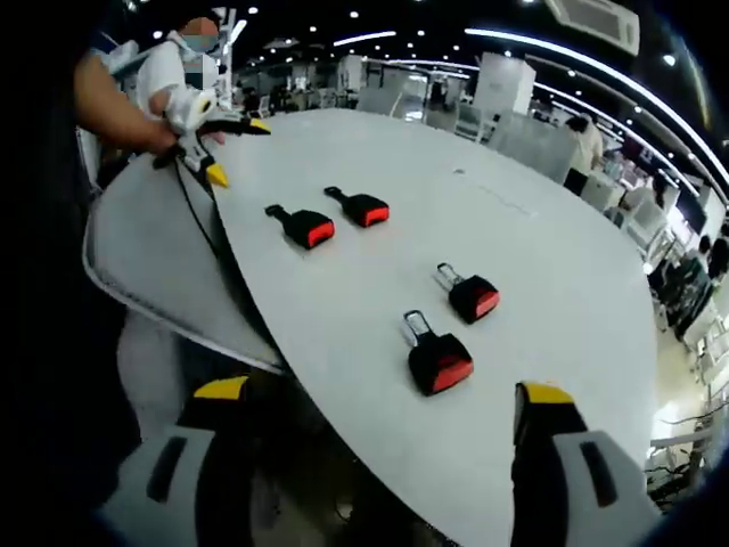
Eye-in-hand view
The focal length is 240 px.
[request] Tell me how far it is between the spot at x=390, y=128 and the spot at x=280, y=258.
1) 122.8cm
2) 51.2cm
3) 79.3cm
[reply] 1
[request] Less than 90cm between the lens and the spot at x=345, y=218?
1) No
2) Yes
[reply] 2
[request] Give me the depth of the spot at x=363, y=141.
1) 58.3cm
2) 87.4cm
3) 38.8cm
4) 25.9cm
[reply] 2
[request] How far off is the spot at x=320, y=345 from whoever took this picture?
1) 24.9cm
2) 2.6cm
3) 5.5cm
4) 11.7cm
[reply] 1
